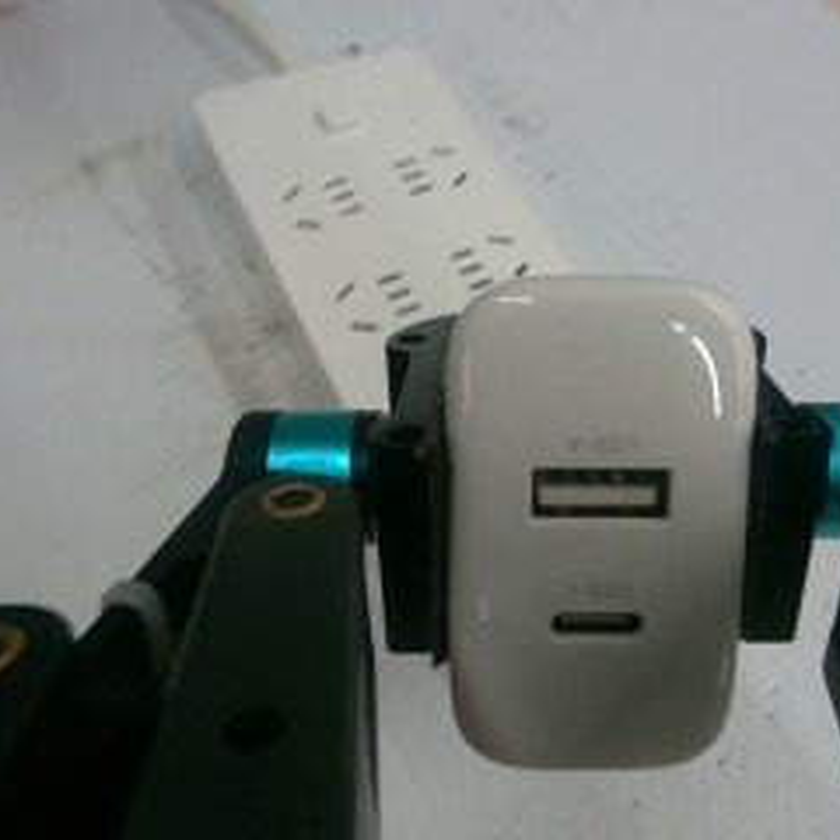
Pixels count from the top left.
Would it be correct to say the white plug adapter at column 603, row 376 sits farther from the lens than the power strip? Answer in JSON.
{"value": "no"}
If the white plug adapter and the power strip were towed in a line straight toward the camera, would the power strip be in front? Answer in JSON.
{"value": "no"}
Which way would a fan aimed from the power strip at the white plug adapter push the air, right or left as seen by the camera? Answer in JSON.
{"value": "right"}
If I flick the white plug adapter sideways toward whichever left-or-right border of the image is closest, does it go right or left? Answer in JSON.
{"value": "right"}
